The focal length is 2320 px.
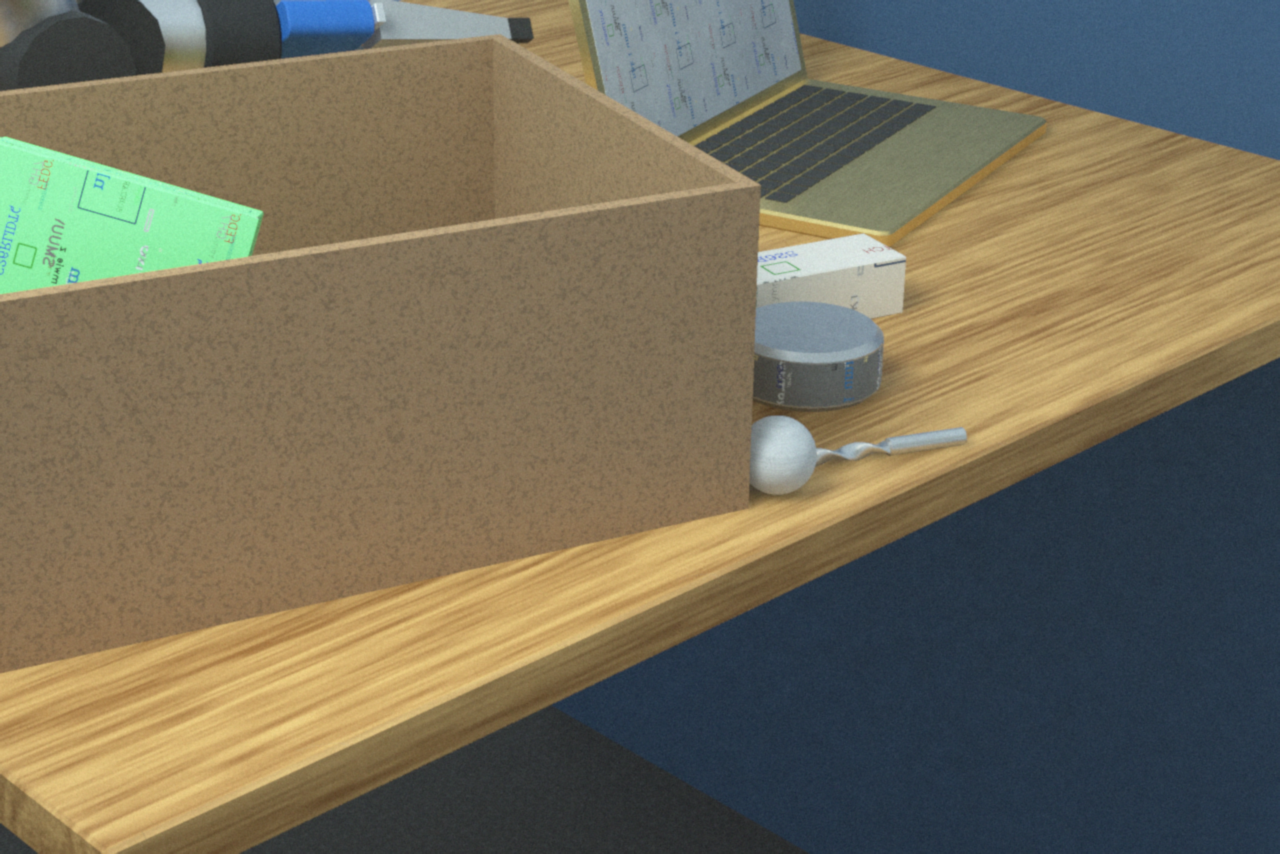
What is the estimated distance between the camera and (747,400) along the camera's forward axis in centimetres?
113.4

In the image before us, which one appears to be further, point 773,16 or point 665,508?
point 773,16

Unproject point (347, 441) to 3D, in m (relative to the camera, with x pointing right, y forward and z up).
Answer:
(-0.131, 1.039, -0.007)

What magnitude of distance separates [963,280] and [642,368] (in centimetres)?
41.9

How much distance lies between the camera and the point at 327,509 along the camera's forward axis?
3.438 feet

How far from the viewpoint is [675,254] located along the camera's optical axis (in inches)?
42.62

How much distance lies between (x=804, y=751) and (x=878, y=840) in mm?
113

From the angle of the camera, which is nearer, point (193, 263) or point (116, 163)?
point (193, 263)

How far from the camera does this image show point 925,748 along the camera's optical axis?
2.140 m

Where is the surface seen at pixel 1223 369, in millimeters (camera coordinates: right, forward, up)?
(348, 1381, 34)

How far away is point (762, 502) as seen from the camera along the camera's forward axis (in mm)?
1167

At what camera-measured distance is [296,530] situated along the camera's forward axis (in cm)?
104.4

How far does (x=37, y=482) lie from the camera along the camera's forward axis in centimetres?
97.7

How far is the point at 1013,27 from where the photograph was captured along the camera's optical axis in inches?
72.29

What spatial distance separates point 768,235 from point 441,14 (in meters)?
0.258

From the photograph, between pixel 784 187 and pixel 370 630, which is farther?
pixel 784 187

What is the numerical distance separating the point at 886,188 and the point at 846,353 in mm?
353
